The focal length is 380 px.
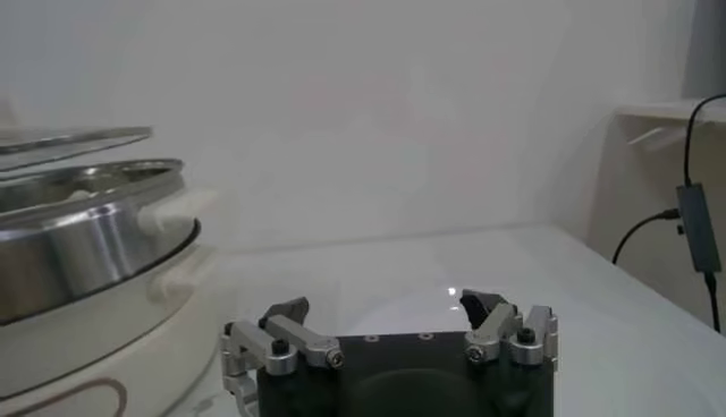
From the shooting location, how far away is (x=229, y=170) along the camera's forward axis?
64.9 centimetres

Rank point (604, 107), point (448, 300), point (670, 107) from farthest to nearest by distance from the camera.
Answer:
point (604, 107) > point (670, 107) > point (448, 300)

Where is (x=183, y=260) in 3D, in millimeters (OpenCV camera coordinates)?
(-179, 46, 364)

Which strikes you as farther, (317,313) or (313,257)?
(313,257)

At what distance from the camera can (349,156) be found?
659 millimetres

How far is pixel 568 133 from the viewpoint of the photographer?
0.680 metres

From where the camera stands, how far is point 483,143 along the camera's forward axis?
0.672 m

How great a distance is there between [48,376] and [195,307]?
13.6 cm

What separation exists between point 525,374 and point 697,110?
596mm

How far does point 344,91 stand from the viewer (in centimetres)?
62.3

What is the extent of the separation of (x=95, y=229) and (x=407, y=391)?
0.281m

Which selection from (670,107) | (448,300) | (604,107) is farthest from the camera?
(604,107)

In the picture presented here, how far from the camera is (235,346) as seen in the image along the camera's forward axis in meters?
0.171

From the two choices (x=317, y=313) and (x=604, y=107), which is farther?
(x=604, y=107)

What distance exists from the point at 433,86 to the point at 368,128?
0.131 meters

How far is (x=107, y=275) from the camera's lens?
299mm

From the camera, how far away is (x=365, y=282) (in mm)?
573

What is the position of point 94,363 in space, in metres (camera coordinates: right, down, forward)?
(-0.221, 0.122, 0.302)

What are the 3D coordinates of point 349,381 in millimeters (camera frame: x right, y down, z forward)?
(-6, 61, 135)

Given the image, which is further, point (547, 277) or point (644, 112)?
point (644, 112)

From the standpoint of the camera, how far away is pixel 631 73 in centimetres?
65.6

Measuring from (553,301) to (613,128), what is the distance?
1.311ft
